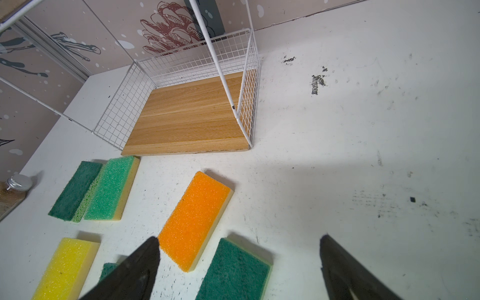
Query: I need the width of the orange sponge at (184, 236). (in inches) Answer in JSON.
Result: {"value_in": 2.8}
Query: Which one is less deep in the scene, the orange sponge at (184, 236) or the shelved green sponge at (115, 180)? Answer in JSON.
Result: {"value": "orange sponge"}
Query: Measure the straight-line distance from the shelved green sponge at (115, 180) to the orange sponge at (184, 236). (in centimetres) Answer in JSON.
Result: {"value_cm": 19.7}
